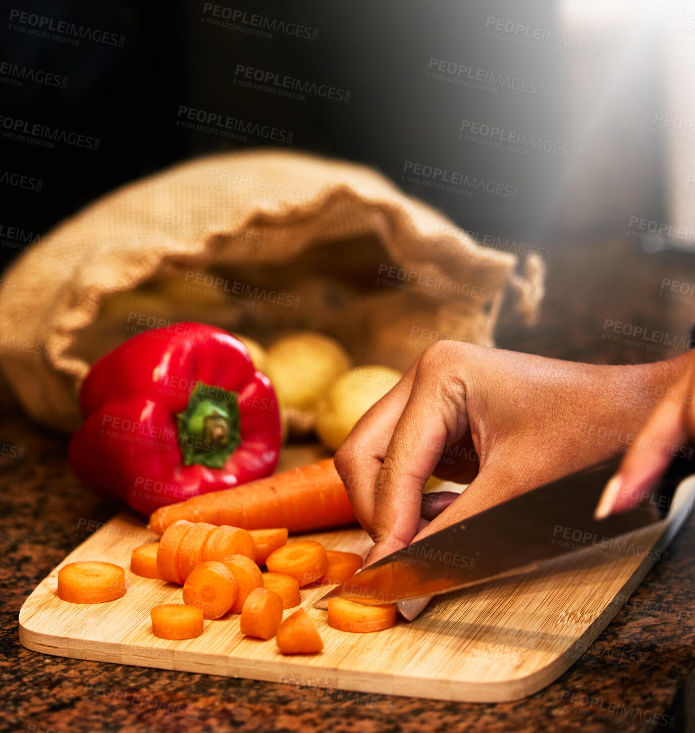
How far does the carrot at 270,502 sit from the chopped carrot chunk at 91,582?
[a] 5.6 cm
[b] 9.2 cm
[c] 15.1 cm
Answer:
b
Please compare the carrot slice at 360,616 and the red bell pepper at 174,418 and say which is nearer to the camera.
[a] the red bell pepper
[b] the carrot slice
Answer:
b
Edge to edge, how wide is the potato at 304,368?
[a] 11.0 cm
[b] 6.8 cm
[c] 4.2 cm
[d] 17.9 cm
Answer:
c
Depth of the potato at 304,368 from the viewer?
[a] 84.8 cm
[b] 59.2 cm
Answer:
b
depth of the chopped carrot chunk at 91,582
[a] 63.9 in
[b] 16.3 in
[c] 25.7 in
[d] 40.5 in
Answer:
b
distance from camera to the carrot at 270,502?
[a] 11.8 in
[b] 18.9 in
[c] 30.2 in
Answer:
b
